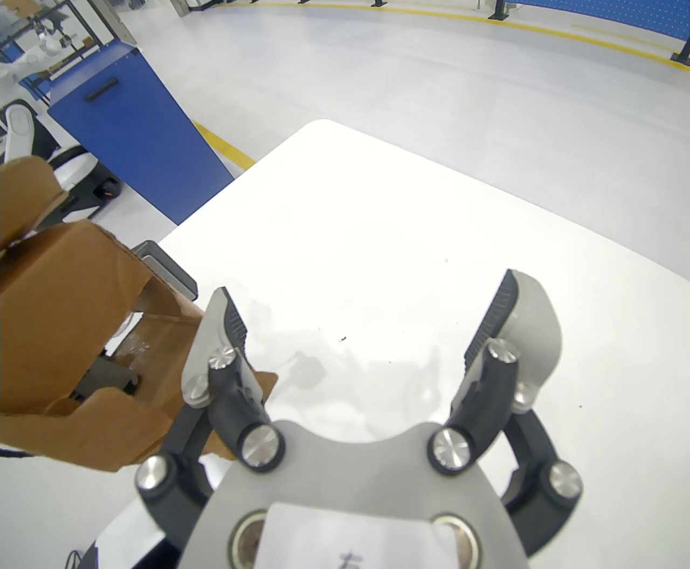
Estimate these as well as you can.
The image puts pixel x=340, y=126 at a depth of 65.7 cm.
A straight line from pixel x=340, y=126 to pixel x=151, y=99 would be 98.0 cm long.
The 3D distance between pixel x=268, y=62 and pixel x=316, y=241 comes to 303.2 cm.
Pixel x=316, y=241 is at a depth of 49.1 cm.
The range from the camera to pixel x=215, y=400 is 7.2 cm.
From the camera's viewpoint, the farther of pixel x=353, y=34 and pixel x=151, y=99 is pixel x=353, y=34.
